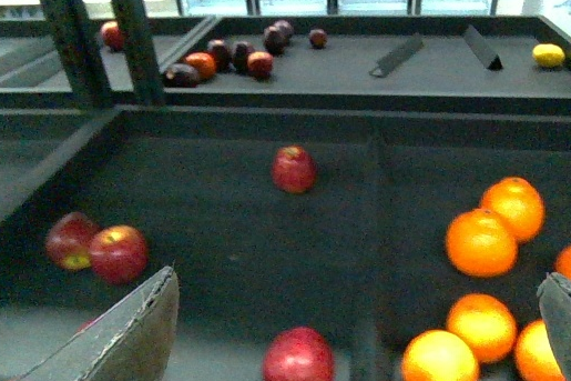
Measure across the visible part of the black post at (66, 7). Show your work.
Physical span ~ 8.1 cm
Edges: (45, 16), (82, 1)
Span in pixels = sqrt((82 - 45)**2 + (16 - 1)**2) = 40 px
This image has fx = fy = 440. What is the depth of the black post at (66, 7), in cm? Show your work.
Distance from the camera = focal length * physical span / span in pixels = 440 * 8.1 / 40 = 89.1 cm
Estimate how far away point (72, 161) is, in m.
0.84
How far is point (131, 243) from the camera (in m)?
0.64
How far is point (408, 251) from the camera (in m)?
0.69
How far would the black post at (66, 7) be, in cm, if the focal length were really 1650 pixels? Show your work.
Distance from the camera = focal length * physical span / span in pixels = 1650 * 8.1 / 40 = 334.1 cm
